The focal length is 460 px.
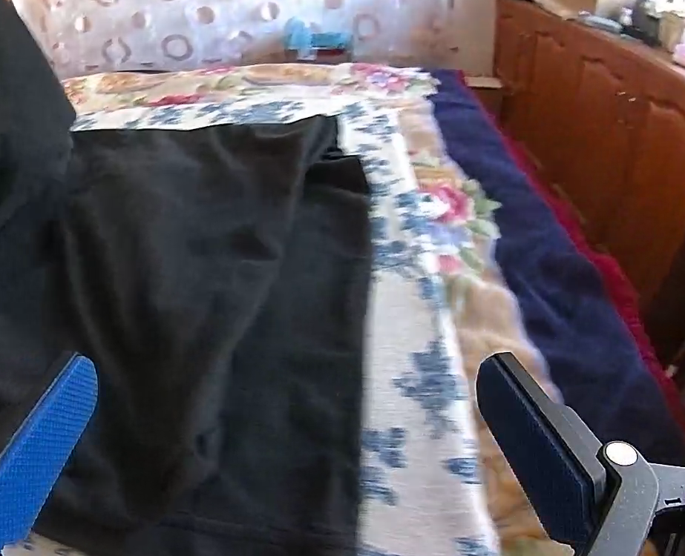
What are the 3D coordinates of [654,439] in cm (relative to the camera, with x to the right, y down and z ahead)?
(38.2, 20.1, 44.6)

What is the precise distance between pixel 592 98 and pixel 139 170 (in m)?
1.416

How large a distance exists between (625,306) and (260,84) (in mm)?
1053

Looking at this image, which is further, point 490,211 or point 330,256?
point 490,211

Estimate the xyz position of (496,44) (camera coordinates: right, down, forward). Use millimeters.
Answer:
(731, -1035, 1855)

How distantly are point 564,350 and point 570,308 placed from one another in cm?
8.5

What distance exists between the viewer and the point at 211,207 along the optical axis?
275 millimetres

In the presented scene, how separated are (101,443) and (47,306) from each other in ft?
0.305

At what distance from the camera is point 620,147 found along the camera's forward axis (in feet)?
3.774

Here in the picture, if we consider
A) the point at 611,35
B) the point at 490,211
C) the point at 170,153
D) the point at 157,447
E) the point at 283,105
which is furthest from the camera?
the point at 611,35

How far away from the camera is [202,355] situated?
191 millimetres

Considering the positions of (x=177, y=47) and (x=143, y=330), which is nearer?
(x=143, y=330)

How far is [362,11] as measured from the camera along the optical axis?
1.777 m

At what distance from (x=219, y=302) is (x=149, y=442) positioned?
0.078m

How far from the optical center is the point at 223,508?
0.146 metres

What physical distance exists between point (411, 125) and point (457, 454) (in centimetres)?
95.4

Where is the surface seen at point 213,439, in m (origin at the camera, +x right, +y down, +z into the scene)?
(-0.048, 0.063, 0.166)

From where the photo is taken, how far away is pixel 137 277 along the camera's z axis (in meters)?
0.226

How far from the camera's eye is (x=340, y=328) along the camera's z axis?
215 mm

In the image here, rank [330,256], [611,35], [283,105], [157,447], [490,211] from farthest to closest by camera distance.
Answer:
[611,35] → [490,211] → [283,105] → [330,256] → [157,447]

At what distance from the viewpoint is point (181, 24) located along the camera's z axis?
1.750m

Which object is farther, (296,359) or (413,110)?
(413,110)

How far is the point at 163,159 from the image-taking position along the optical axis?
32.4cm
